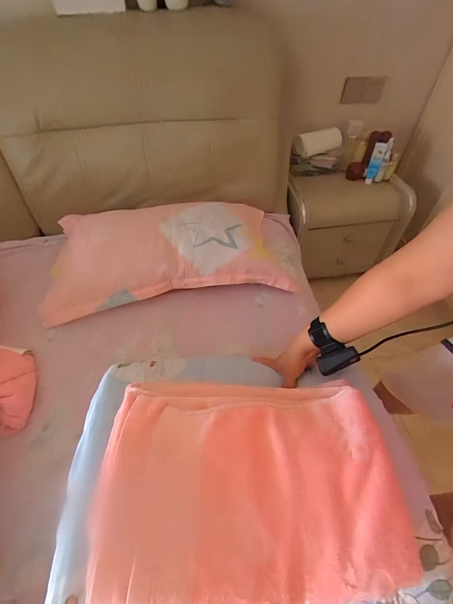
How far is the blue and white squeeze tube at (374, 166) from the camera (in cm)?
119.2
